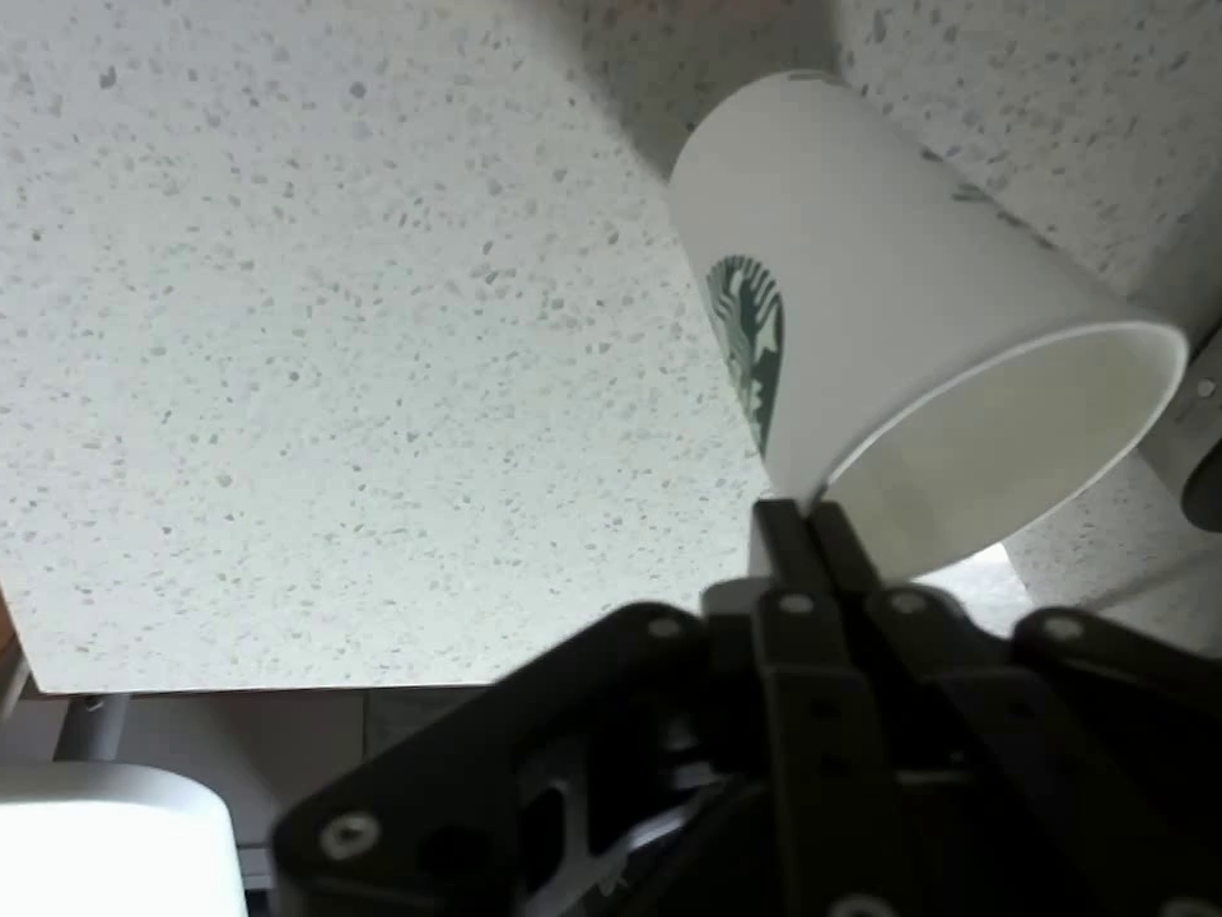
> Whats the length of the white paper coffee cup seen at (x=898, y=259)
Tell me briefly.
Roughly 11.0 cm.
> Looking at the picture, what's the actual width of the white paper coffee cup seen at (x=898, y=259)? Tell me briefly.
Something like 6.4 cm.
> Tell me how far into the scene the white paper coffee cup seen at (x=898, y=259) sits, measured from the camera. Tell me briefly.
Looks like 15.8 cm.
